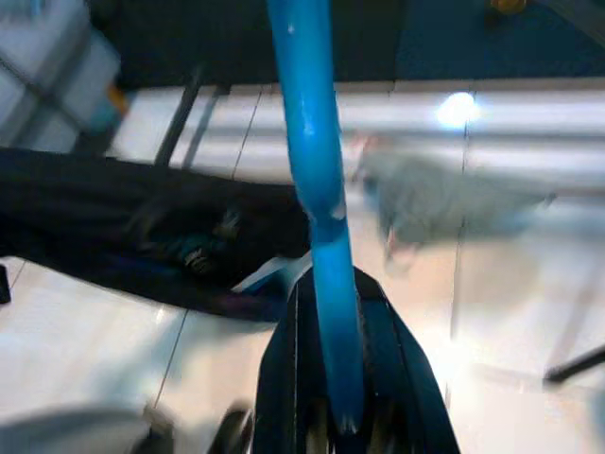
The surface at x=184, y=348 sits 870mm from the camera.
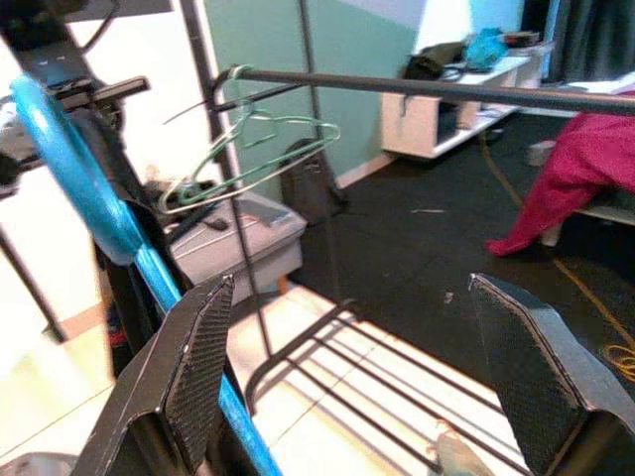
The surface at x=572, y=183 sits 1041mm from the camera.
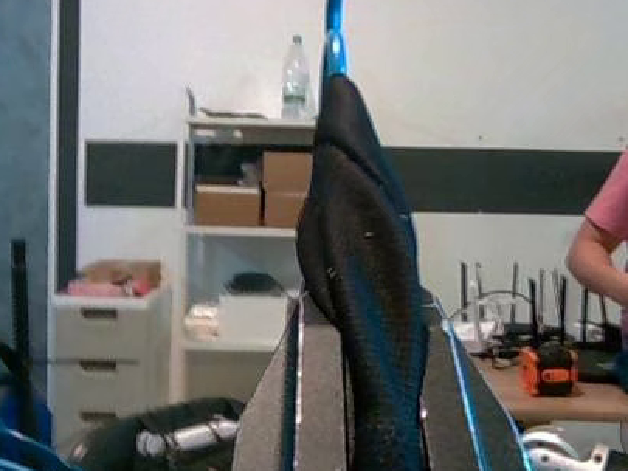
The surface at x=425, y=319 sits 82mm from the camera.
